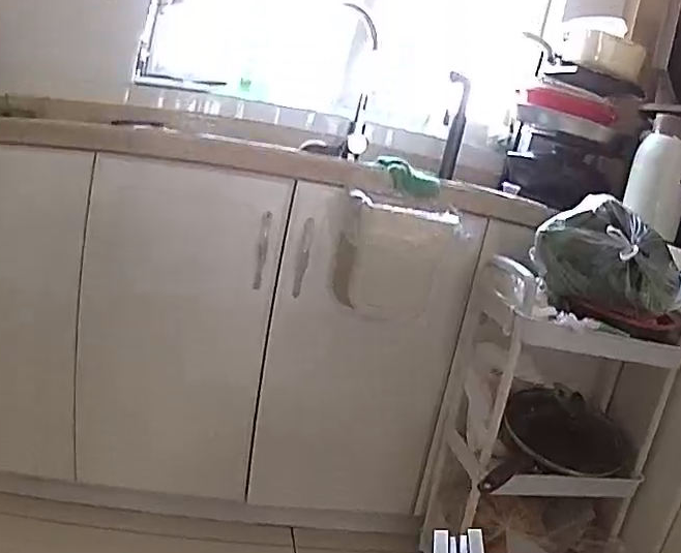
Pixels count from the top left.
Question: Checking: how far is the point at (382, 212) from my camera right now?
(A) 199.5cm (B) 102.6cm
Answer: B

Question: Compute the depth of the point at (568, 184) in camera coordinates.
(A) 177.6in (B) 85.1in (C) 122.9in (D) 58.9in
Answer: D

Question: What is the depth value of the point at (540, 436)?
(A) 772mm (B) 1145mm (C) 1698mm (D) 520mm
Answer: B

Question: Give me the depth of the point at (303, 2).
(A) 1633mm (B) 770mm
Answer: A

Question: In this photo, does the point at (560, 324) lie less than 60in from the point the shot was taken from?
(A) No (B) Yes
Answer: B

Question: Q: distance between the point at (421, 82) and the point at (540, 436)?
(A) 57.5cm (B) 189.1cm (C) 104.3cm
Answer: C

